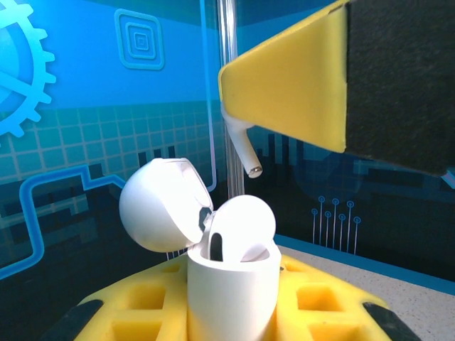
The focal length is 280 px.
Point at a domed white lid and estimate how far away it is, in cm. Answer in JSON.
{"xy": [161, 205], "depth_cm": 5.4}
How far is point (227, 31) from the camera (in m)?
0.769
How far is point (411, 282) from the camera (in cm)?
58.9
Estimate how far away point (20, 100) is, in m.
0.442
